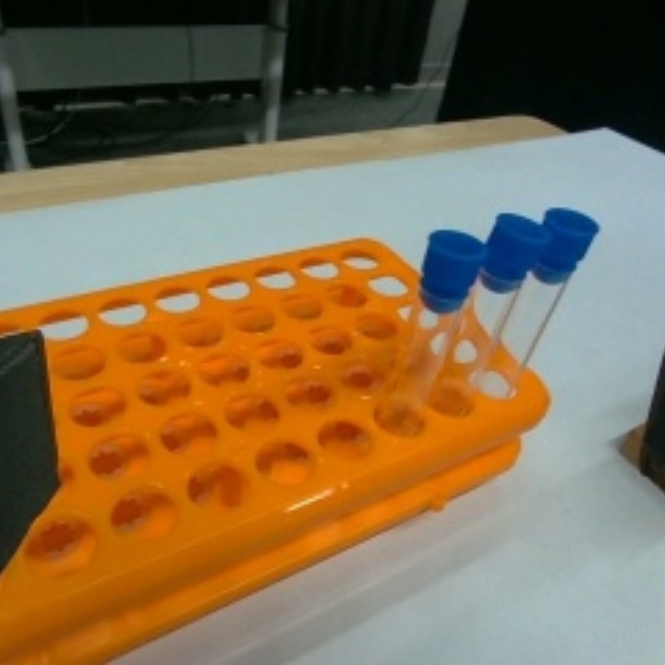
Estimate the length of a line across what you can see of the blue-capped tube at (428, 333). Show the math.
True span ≈ 1.4 cm
Endpoints: (404, 325), (449, 340)
Span in pixels = √((449 − 404)² + (340 − 325)²) = 47 px
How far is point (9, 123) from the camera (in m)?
1.534
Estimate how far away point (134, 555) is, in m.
0.158
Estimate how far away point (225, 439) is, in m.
0.190
